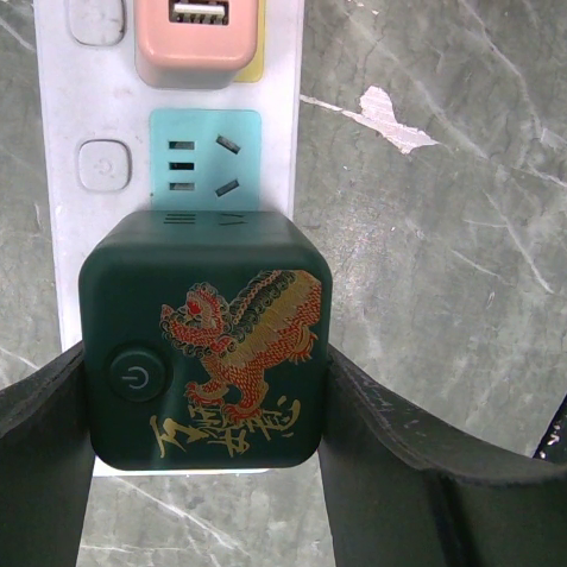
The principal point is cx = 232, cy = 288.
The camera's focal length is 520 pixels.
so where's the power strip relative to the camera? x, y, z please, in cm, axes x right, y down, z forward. -4.0, -5.5, 15.2
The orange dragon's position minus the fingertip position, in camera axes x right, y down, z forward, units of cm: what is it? 1.0, -0.8, -3.6
